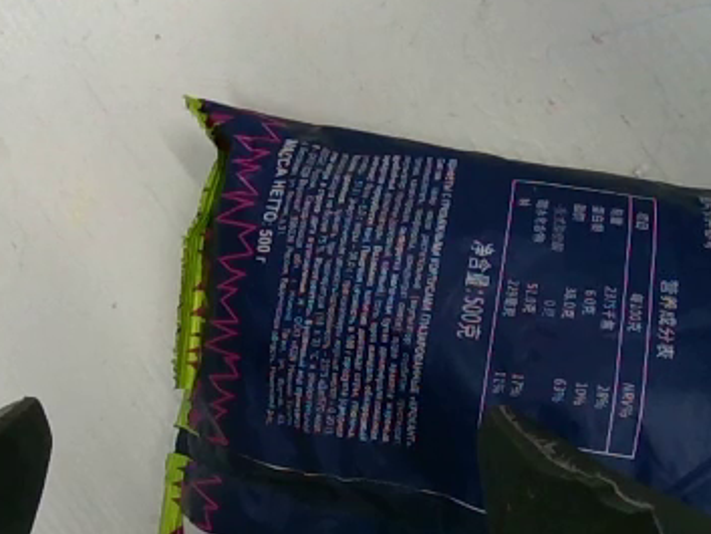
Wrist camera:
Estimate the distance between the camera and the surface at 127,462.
24.7 cm.
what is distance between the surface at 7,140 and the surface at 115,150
3.9 cm.
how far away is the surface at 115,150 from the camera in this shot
25.2 cm.
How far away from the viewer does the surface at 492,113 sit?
23.7 cm.
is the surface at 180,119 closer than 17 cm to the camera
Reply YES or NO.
NO.
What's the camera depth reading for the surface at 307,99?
24.4 cm.
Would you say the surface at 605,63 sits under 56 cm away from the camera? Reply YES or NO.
YES.
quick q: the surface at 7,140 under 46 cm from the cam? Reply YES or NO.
YES.
